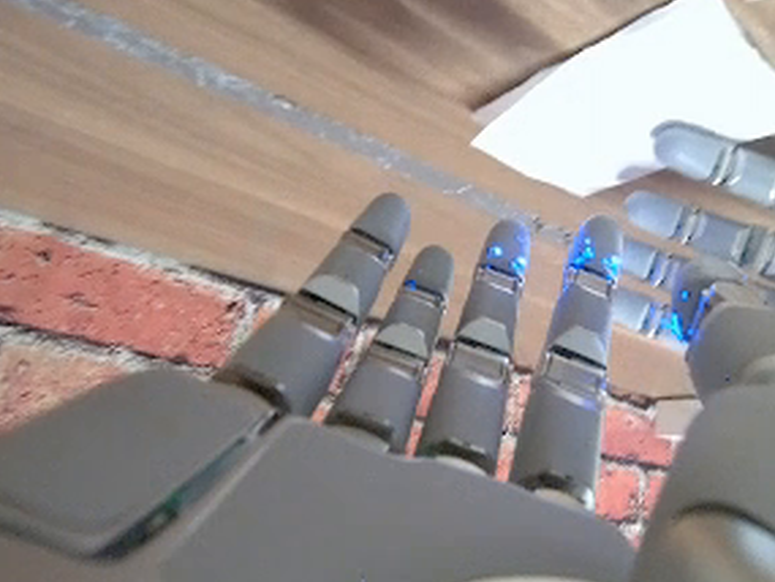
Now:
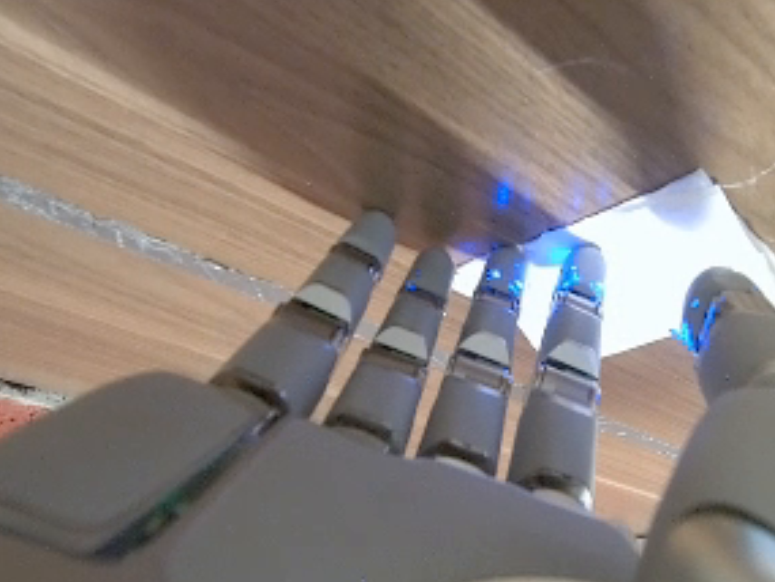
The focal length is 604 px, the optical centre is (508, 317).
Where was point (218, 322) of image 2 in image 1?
[285, 165]
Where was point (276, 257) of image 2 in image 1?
[338, 92]
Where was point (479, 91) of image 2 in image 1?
out of view
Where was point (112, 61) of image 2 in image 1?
out of view
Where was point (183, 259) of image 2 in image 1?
[255, 97]
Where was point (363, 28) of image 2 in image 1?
out of view
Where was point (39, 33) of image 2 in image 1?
out of view
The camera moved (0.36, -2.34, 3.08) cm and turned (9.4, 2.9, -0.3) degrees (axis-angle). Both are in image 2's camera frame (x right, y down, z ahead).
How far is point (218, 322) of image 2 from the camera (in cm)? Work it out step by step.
In image 1: (285, 165)
Lens distortion: small, but non-square pixels can throw off triangulation
Depth by eye ≈ 27.5 cm
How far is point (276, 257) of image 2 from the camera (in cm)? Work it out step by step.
In image 1: (338, 92)
Lens distortion: small, but non-square pixels can throw off triangulation
Depth by eye ≈ 21.8 cm
